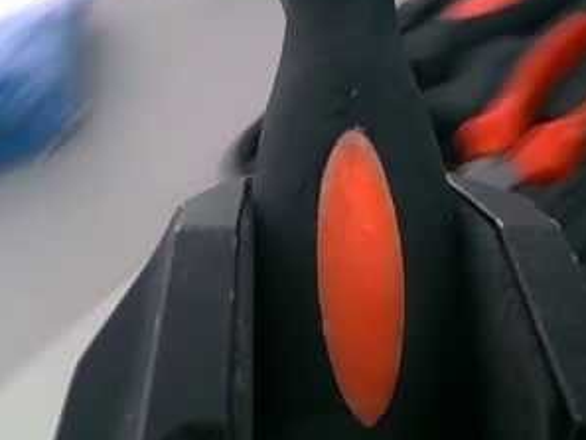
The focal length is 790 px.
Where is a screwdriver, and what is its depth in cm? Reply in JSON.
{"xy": [344, 281], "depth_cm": 7.5}
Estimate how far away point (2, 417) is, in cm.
28.8
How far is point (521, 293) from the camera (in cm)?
6.8
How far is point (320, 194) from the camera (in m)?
0.08
